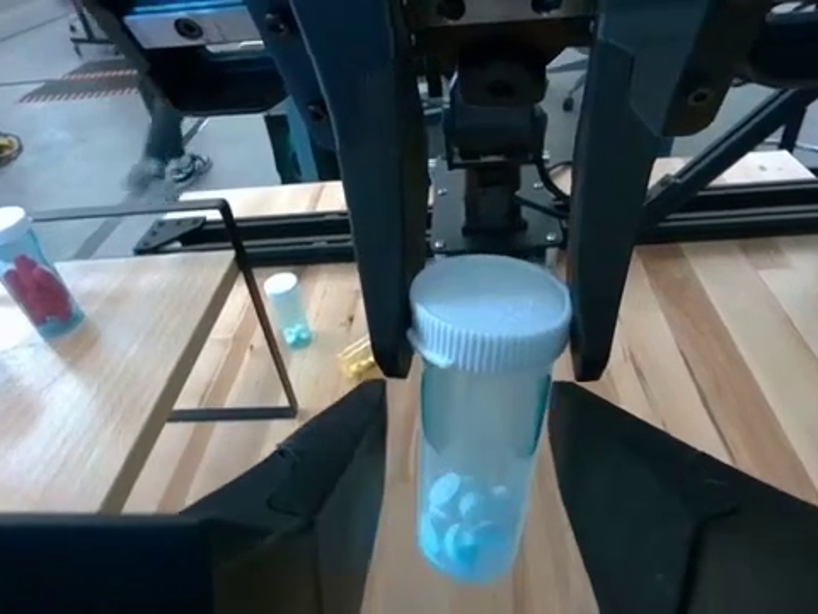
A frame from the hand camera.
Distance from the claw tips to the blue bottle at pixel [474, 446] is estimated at 7 millimeters.
